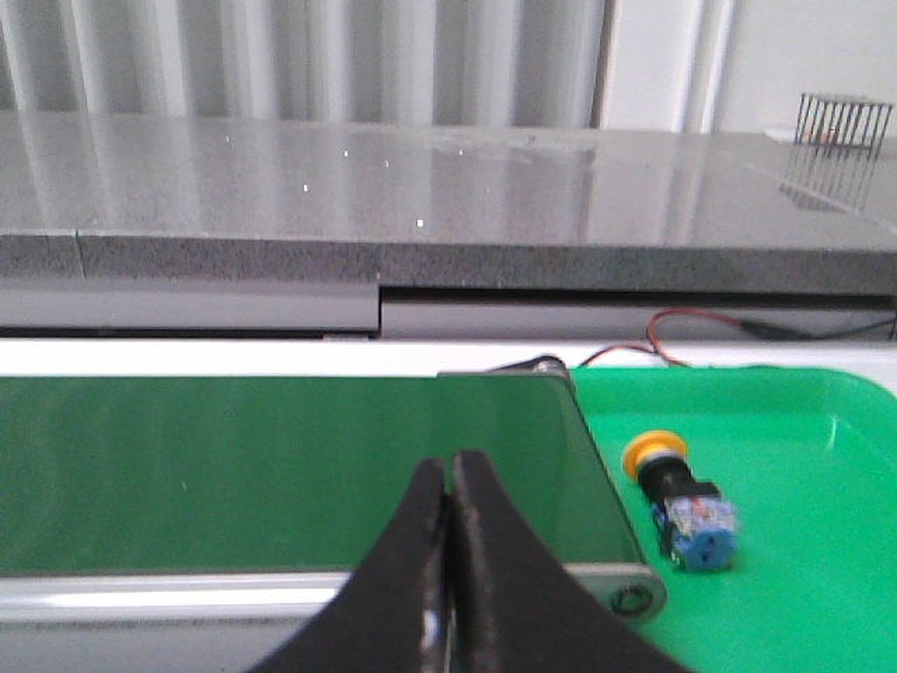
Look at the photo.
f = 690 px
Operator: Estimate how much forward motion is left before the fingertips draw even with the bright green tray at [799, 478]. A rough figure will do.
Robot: 26 centimetres or so.
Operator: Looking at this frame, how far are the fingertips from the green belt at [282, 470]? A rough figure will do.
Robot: The fingertips are 21 centimetres from the green belt at [282, 470].
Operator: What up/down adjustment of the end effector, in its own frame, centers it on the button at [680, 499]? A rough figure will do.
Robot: The gripper's vertical error to the button at [680, 499], expressed in its own frame, is 14 centimetres down.
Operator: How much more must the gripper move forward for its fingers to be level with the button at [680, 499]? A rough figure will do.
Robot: 20 centimetres ahead.
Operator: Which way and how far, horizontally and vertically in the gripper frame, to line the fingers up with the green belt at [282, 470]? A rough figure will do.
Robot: The sideways and vertical offset from the gripper's axis to the green belt at [282, 470] is 8 centimetres left and 10 centimetres down.
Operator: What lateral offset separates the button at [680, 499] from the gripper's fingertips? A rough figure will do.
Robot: Just about 12 centimetres right.
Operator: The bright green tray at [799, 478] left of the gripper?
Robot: Nope
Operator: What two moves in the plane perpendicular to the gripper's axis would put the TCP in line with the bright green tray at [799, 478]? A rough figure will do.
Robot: To line the gripper up with the bright green tray at [799, 478] in its own frame, it should move 21 centimetres right and 17 centimetres down.
